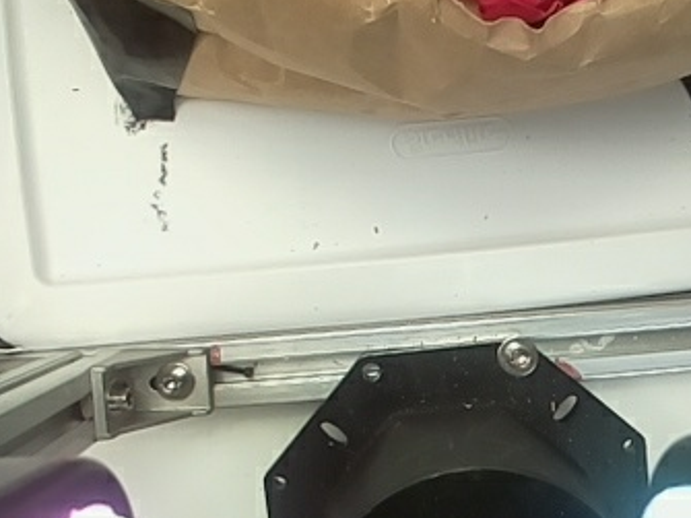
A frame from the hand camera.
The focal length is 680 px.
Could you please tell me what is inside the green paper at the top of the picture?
The paper is brown, with something red inside.
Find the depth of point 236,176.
284 millimetres or so.
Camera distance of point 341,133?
Around 280 millimetres.
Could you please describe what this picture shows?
A crinkled brown paper wrapping with something red inside lies on a white plastic surface, with a metal rail, a corner bracket and a black angular mount with screw holes in front of it.
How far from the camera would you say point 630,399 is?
About 272 millimetres.
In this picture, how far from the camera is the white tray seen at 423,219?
277 millimetres or so.
